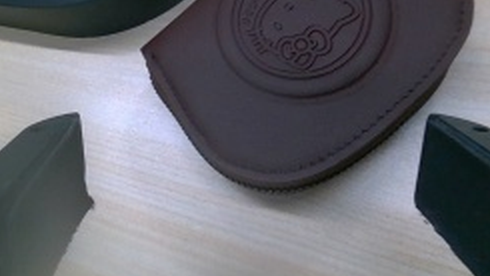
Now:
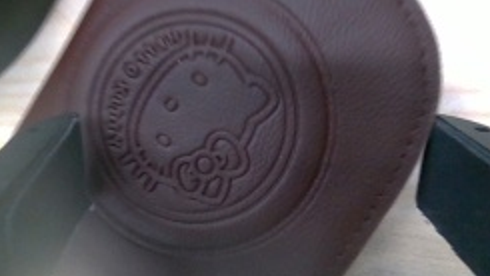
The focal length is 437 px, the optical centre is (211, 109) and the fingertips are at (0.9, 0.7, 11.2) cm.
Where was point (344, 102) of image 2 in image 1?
[403, 21]
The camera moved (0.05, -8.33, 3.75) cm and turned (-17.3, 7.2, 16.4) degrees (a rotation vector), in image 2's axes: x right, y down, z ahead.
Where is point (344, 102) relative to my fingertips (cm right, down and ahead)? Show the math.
Match in image 1: (403, 21)
Lens distortion: small
Without the rotation = (403, 21) rotated by (17.3, -7.2, -16.4) degrees = (307, -171)
Parallax in y = -171 - 102 = -273 px
Pixels from centre = -171 - 109 = -280 px
Depth = (focal length × move down - pixels from centre × move ahead) / parallax = (437 × (-8.33) - (-280) × 3.75) / (-273) = (-3640.21 - (-1050)) / (-273) = -2590.21 / (-273) = 9.5 cm
Right of the camera = (x - centre x) × depth / focal length = (344 - 211) × 9.5 / 437 = 2.9 cm
Down from the camera = (y - centre y) × depth / focal length = (102 - 109) × 9.5 / 437 = -0.2 cm
Offset = (right, down, depth) - fingertips = (2.9, -0.2, 9.5) - (0.9, 0.7, 11.2) = (2.0, -0.9, -1.7) cm
If I closed now, would that point be between the fingertips? maybe
